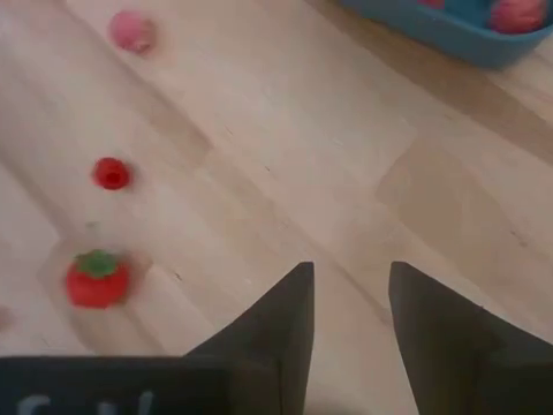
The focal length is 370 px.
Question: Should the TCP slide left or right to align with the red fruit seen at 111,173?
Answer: The answer is left.

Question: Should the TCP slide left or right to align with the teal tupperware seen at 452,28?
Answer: The answer is right.

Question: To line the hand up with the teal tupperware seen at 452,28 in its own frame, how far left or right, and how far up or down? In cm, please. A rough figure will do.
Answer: Move the gripper 5 centimetres right and 7 centimetres up.

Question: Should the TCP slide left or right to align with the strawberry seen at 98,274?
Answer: The answer is left.

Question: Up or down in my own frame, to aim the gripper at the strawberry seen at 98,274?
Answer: In the gripper frame, pointing straight at the strawberry seen at 98,274 requires the gripper to move down.

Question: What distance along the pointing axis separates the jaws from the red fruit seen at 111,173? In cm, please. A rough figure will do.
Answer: Something like 16 centimetres.

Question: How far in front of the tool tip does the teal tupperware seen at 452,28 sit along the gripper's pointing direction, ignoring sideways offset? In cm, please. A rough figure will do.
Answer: About 9 centimetres, forward only.

